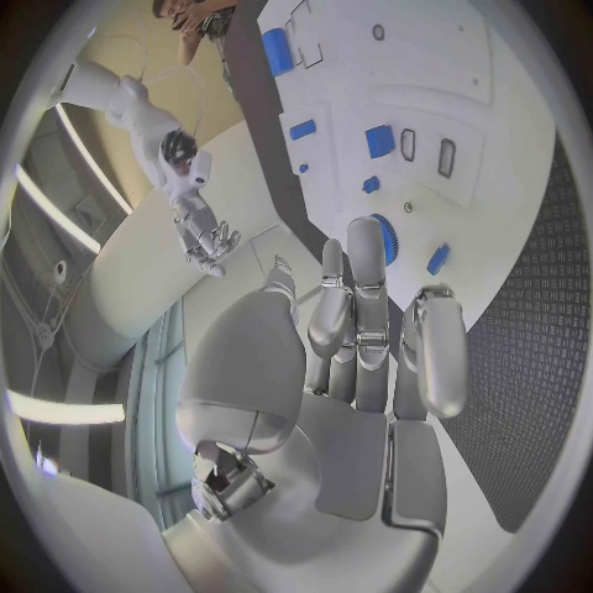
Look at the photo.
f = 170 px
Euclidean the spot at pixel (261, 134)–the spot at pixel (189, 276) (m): 1.2
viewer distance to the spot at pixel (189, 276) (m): 1.2
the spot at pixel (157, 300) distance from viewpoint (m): 1.1
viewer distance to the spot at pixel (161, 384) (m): 1.3
